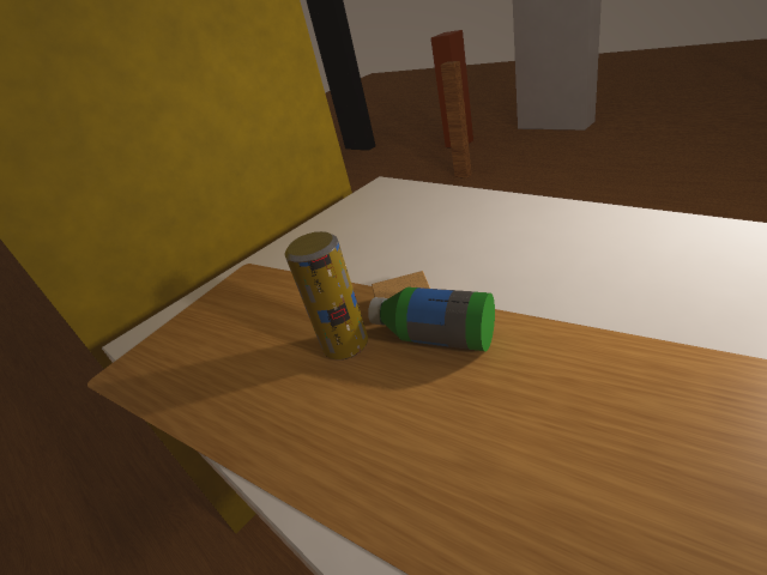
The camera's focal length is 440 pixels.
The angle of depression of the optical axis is 34°.
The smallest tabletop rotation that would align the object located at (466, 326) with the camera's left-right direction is 24°.
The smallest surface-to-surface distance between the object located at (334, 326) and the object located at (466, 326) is 0.7cm.
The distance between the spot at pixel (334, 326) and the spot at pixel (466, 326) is 13.2cm.
